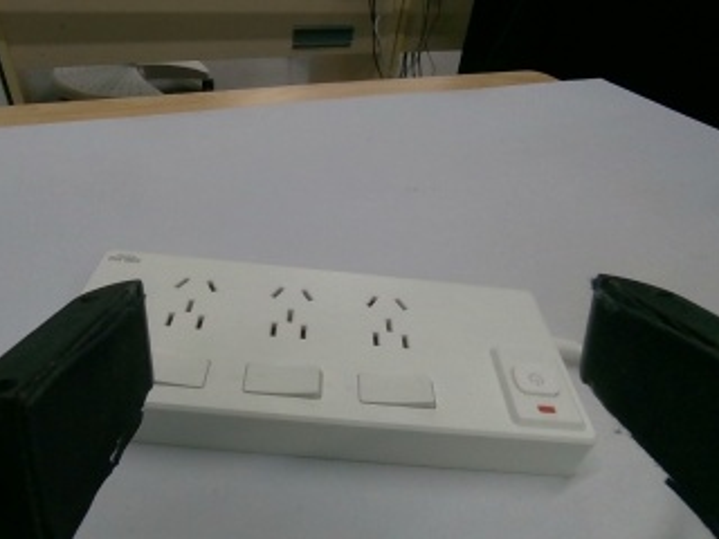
Operator: how far is it the point at (419, 120) to the power strip at (333, 360)
Answer in cm.
Robot: 33.9
Operator: The point at (165, 459) or the point at (495, 306): which one is nearer the camera?
Robot: point at (165, 459)
Operator: Depth reading at the point at (317, 72)? Answer in cm.
Robot: 178.2
Operator: Identify the one closer to the camera: the point at (64, 178) or the point at (569, 382).
Robot: point at (569, 382)
Operator: Which one is less deep in the scene, the point at (419, 120) or the point at (574, 403)?
Robot: point at (574, 403)
Operator: Estimate the camera's range to the power strip at (333, 360). Answer in cm.
Robot: 19.7
Operator: Please give distance of the point at (317, 72) from the point at (165, 459). Answer in cm.
Robot: 179.5
